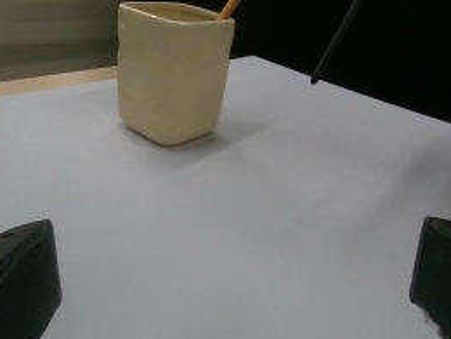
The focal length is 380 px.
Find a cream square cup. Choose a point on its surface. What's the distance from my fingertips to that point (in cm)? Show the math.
Where the fingertips would meet: at (230, 233), depth ≈ 11.4 cm
Cream square cup: at (176, 39), depth ≈ 29.5 cm
Ahead = object depth - fingertip depth = 29.5 - 11.4 = 18.1 cm
Right of the fingertips ≈ -2.7 cm
Down from the fingertips ≈ -14.1 cm
Distance = √(ahead² + right² + down²) = √(18.1² + (-2.7)² + (-14.1)²) = 23.1 cm
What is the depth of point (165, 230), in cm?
25.8
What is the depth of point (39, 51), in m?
1.478
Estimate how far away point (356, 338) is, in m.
0.205
